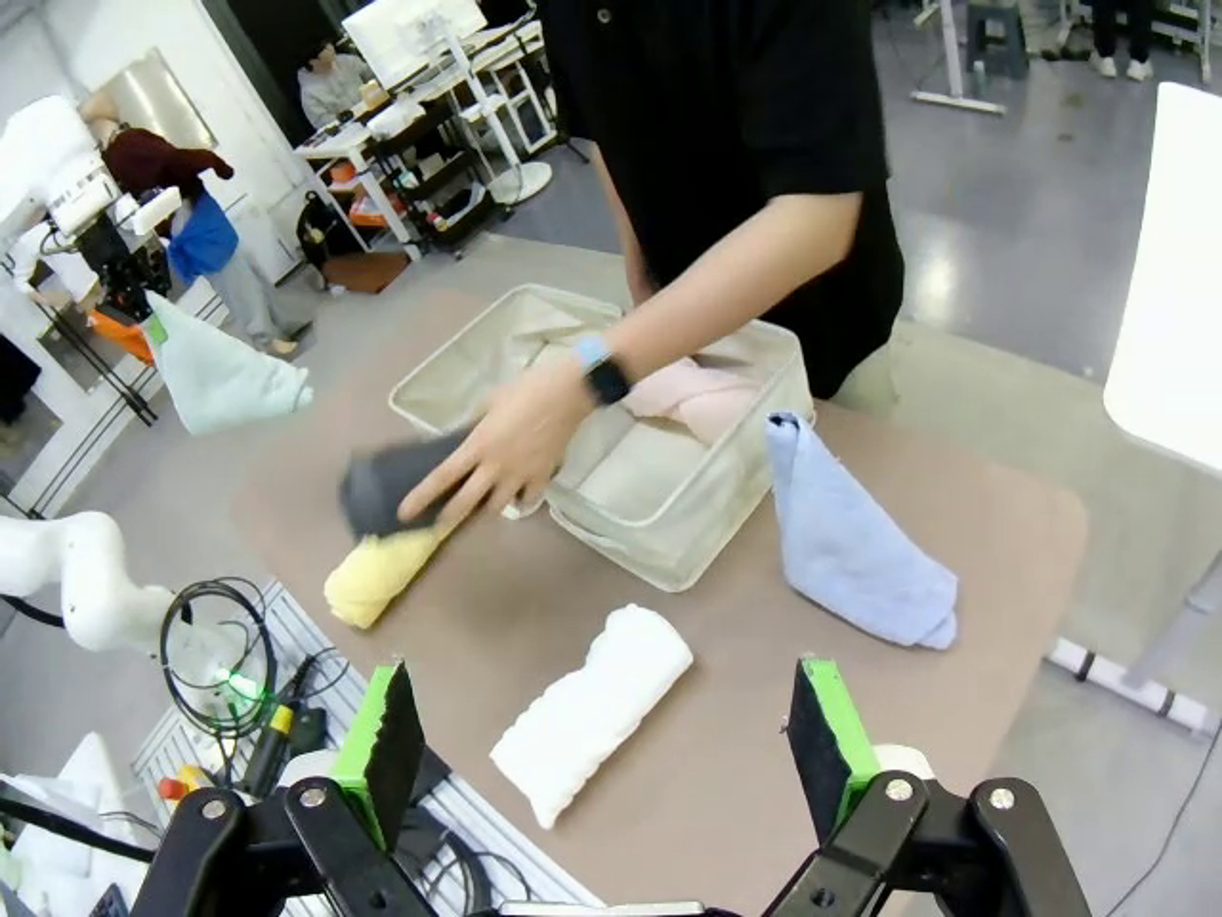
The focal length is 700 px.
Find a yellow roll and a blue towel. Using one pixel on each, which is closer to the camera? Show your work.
Yellow roll: pixel (363, 587), depth: about 80.5 cm
Blue towel: pixel (850, 558), depth: about 59.6 cm
Compare the depths: 59.6 < 80.5
Closer to the camera: blue towel
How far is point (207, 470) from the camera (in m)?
2.918
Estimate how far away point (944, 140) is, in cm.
260.6
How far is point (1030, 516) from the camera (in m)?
0.636
